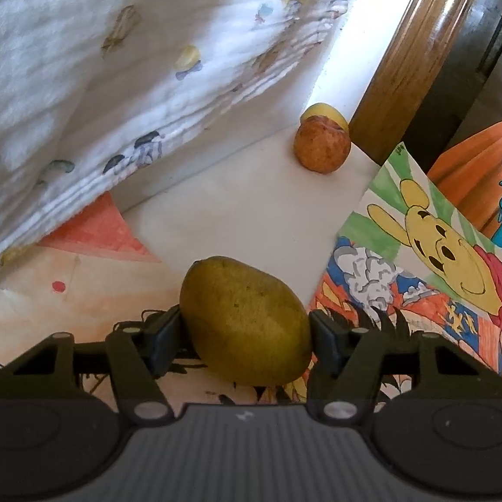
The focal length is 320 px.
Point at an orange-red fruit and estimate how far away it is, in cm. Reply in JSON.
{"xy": [321, 143], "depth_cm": 32.4}
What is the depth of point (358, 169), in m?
0.40
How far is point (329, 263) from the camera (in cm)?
24.6
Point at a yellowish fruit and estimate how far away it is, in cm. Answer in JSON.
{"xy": [246, 324], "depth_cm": 11.9}
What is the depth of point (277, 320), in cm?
12.1
